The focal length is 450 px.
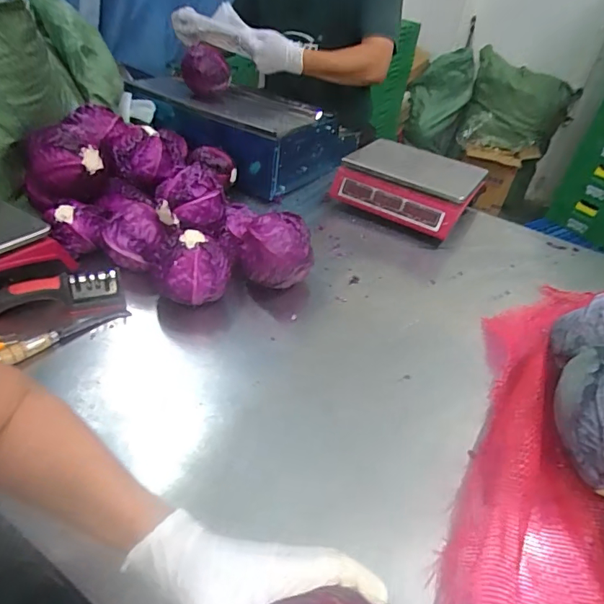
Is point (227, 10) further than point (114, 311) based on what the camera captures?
Yes

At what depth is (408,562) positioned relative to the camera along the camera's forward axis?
467 millimetres

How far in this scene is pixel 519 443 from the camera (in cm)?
52.7

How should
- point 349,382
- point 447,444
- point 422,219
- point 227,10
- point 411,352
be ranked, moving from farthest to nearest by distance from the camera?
point 227,10, point 422,219, point 411,352, point 349,382, point 447,444

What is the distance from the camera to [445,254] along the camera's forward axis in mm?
983

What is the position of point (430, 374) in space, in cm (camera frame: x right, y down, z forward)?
(19.2, 10.8, 67.9)

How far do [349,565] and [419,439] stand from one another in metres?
0.293

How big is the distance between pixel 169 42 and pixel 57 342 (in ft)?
3.654

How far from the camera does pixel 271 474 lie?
53.6 centimetres

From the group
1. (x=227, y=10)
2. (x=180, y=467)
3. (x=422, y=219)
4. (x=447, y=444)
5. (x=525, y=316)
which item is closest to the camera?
(x=180, y=467)

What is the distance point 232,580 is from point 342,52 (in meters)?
1.171

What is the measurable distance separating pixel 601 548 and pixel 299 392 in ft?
1.259

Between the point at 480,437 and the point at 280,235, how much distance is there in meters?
0.412

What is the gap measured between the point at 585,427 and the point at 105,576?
0.525 m

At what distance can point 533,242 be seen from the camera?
1035mm

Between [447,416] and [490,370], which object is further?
[490,370]

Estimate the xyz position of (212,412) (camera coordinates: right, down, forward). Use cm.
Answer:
(-11.5, 14.2, 58.2)

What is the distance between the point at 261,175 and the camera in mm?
1049

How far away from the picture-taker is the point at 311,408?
1.990 ft

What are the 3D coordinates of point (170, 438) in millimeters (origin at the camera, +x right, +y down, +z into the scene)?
(-158, 164, 546)

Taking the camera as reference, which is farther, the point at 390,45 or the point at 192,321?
the point at 390,45

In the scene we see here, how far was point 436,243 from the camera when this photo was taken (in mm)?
985

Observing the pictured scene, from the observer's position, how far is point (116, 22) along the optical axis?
1326 mm
